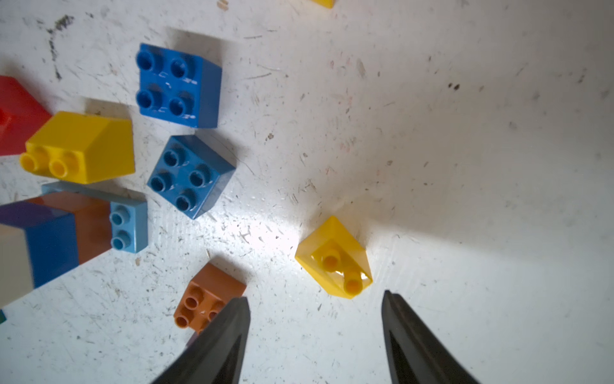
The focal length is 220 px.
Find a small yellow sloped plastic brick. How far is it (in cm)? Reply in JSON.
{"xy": [80, 149], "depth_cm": 10.8}
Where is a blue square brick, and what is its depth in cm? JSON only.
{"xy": [177, 96], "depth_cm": 10.2}
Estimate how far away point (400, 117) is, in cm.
12.1
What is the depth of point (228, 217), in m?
0.141
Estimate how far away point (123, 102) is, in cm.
12.9
